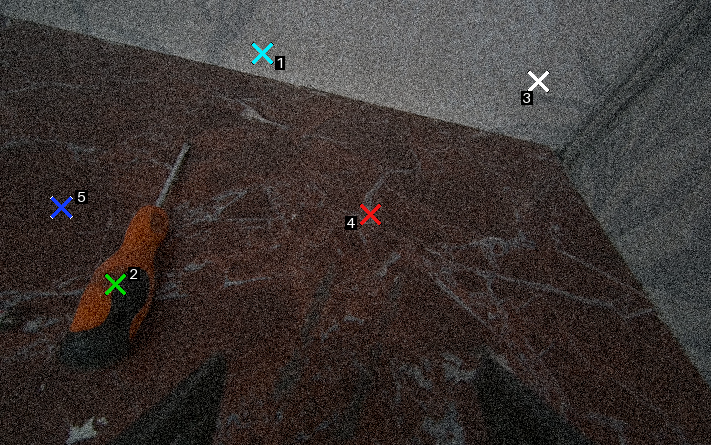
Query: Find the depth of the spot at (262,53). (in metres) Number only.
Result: 0.394
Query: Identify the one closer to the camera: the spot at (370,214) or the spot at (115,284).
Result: spot at (115,284)
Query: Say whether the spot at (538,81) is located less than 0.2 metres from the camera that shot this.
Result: Nope
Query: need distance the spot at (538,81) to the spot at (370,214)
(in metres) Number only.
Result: 0.349
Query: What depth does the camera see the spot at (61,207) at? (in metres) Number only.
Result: 0.195
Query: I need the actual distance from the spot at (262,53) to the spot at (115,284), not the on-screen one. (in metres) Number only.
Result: 0.380
